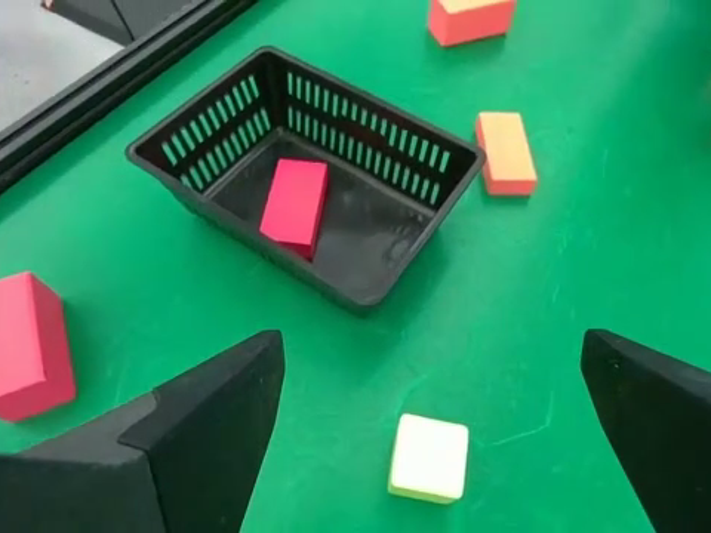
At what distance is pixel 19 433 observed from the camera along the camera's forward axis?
0.238 meters

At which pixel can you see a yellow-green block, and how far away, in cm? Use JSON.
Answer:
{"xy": [430, 458], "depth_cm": 20.0}

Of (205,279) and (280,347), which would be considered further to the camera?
(205,279)

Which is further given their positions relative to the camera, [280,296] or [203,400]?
[280,296]

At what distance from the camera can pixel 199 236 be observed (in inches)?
11.59

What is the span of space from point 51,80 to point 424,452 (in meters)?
1.965

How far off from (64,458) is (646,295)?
0.295m

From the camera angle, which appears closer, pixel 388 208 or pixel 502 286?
pixel 502 286

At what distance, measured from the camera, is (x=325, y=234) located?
29.1cm

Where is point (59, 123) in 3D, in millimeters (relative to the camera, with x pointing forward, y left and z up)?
(322, 190, 92)

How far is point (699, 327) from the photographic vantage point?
0.258 m

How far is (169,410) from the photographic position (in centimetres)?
6.9

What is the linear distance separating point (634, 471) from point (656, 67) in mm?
400

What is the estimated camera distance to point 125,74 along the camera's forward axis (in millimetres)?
345

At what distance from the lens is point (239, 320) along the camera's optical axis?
0.873ft

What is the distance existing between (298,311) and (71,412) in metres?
0.120

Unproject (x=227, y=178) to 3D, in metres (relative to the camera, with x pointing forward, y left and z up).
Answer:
(0.311, 0.081, 0.056)

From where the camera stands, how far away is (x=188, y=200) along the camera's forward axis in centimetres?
25.3
